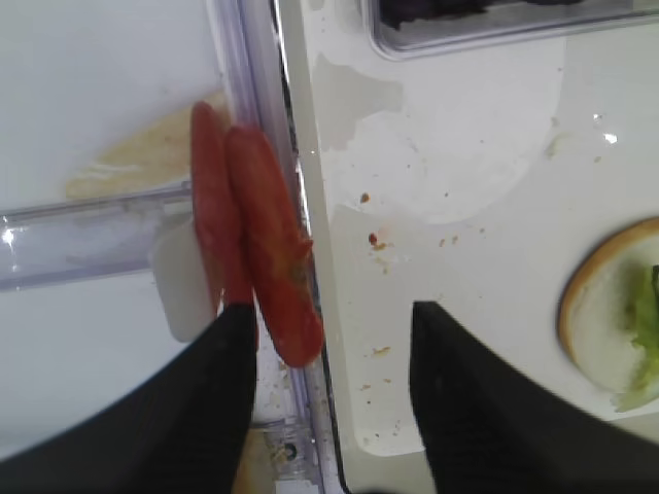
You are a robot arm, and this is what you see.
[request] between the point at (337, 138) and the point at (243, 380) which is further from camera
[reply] The point at (337, 138).
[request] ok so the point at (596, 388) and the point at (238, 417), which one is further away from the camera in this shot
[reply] The point at (596, 388).
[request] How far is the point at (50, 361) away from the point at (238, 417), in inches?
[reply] About 6.9 inches.
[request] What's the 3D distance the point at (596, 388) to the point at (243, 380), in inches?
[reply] About 9.2 inches.
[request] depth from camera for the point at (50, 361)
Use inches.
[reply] About 9.2 inches.
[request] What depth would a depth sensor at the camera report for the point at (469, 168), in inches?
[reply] About 8.4 inches.
